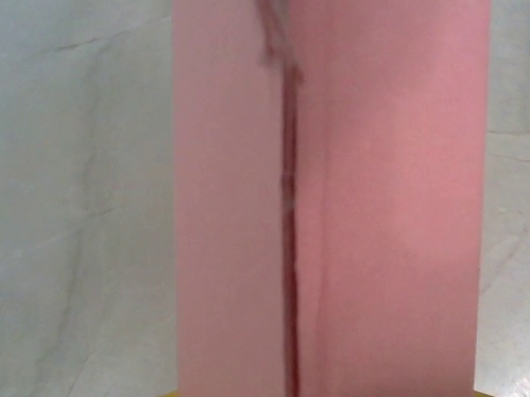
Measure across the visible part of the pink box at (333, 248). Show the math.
Real size ≈ 4.6 cm
Opposite edges: (177, 248), (479, 248)
Size in pixels = 479 − 177 = 302 px
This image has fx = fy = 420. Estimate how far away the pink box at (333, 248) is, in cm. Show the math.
Distance = focal length × real size ÷ size in pixels = 420 × 4.6 ÷ 302 = 6.4 cm
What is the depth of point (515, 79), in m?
0.153
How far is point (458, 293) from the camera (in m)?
0.063
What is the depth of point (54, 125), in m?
0.171
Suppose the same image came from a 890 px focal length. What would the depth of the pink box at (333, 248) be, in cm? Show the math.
Distance = focal length × real size ÷ size in pixels = 890 × 4.6 ÷ 302 = 13.6 cm
